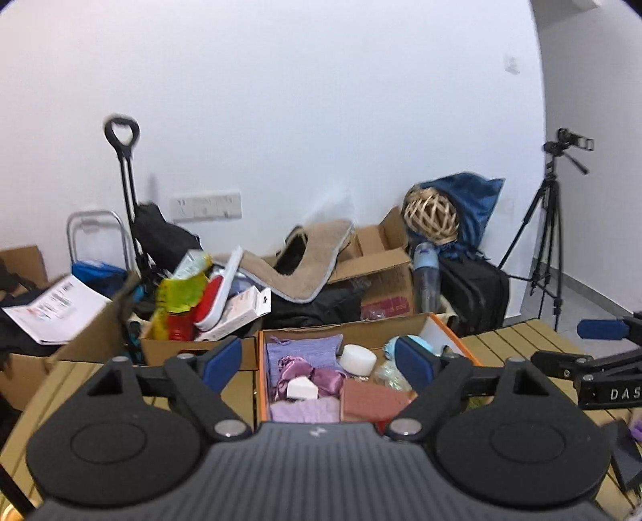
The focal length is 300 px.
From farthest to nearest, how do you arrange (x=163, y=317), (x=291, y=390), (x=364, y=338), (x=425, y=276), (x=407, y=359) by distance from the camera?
1. (x=425, y=276)
2. (x=364, y=338)
3. (x=163, y=317)
4. (x=291, y=390)
5. (x=407, y=359)

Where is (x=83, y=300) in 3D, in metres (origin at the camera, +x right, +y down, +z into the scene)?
(-0.733, 0.103, 0.719)

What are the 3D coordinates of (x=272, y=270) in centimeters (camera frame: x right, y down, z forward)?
(-10.2, 0.7, 66.3)

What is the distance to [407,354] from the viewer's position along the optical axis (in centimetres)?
12.5

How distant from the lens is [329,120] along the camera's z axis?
37.28 inches

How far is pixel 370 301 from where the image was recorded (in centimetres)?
73.4

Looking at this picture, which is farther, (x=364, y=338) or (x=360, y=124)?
(x=360, y=124)

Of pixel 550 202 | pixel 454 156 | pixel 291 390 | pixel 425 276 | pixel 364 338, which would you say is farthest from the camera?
pixel 454 156

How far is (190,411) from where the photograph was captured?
66 millimetres

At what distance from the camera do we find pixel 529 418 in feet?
0.17

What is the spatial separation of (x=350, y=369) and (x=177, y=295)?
0.31 m

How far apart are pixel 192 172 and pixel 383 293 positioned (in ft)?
2.45

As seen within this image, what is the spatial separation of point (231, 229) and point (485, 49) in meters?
1.32

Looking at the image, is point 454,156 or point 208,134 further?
point 454,156

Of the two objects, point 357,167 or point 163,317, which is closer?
point 163,317

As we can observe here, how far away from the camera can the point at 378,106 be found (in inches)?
37.33

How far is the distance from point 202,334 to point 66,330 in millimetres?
498

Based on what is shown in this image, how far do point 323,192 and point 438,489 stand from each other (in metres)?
1.04

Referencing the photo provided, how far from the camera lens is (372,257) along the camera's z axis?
71.6 centimetres

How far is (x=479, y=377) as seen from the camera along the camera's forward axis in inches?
3.32

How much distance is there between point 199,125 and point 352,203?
2.009 ft

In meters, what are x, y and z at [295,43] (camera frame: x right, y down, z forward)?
(-0.081, -0.780, 0.830)

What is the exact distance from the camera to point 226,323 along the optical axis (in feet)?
1.64
